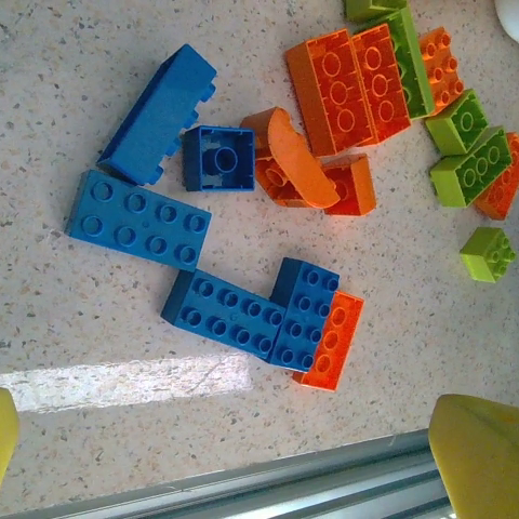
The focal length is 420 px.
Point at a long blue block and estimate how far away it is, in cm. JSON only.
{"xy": [208, 307], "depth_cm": 22.1}
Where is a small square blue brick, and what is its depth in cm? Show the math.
Location: (217, 154)
Edge pixels: (183, 158), (254, 158)
Apparent span = 254 - 183 = 71 px
Physical span ≈ 3.7 cm
Depth = focal length * physical span / apparent span = 420 * 3.7 / 71 = 21.9 cm
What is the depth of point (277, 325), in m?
0.237
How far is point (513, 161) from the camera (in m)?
0.338
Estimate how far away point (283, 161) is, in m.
0.216
